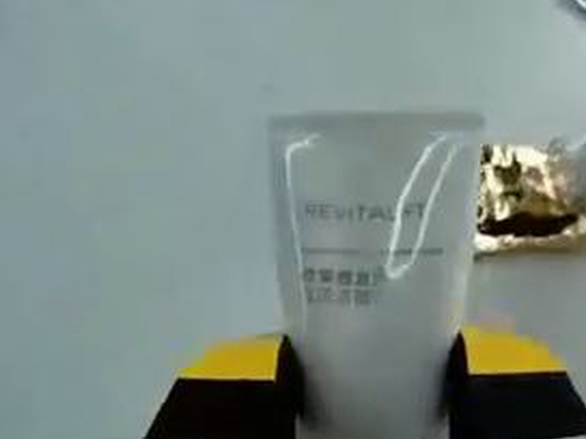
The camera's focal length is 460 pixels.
Operator: depth of point (95,37)
In mm, please. Return JSON.
Robot: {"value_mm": 395}
Operator: Depth of point (543,61) from the viewer? In mm, please. Return JSON.
Robot: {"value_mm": 248}
Operator: Is the camera more than 500 mm away from point (276,29)? Return JSON.
Robot: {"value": false}
Operator: I want to know how far point (276,29) is from point (123,35). In mm, please. Return JSON.
Robot: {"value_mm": 160}
Operator: Compute the depth of point (539,67) in camera coordinates. In mm, please. Return JSON.
Robot: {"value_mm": 246}
Operator: quick q: point (533,209) under 100 mm from the cam? Return JSON.
Robot: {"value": false}
